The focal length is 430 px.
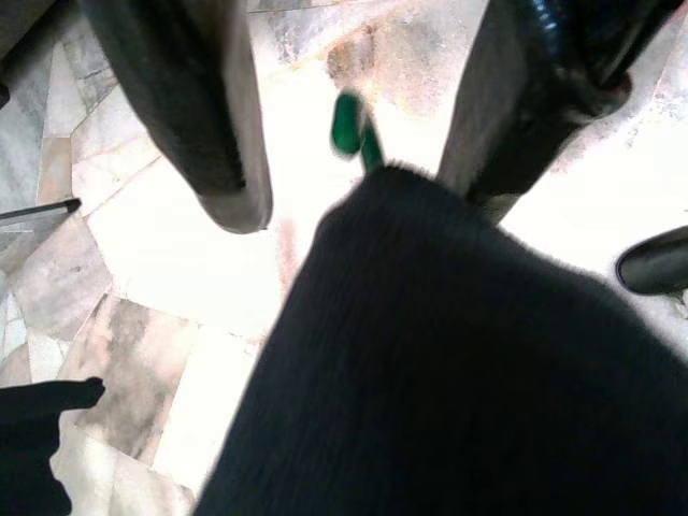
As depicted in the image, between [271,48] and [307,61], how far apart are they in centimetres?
8.8

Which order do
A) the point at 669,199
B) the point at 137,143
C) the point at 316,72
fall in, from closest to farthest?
1. the point at 669,199
2. the point at 316,72
3. the point at 137,143

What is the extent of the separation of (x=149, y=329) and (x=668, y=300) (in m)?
0.830

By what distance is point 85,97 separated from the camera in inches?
37.31

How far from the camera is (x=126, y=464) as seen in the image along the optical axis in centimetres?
82.1

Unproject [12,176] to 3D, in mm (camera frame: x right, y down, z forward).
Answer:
(-811, -215, 1028)

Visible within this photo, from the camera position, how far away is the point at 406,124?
64.5cm

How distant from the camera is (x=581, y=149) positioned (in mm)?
545

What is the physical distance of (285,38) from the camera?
0.755 metres

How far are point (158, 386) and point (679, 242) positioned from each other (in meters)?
0.837

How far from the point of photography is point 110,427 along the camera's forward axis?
33.32 inches

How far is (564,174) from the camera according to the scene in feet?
1.806

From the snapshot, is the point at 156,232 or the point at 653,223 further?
the point at 156,232

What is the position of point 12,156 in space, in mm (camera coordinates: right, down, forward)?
(-816, -267, 1035)

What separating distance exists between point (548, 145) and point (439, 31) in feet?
2.184

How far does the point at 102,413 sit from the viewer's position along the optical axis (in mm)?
858

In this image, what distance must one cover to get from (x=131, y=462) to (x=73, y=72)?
34.12 inches

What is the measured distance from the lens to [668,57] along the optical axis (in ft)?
1.719

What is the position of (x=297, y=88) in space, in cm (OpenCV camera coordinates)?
(-8.2, -30.5, 73.6)

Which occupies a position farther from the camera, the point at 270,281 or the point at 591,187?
the point at 270,281

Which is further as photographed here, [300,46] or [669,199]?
[300,46]

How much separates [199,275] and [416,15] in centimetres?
57.1

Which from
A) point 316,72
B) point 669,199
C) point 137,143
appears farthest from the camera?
point 137,143
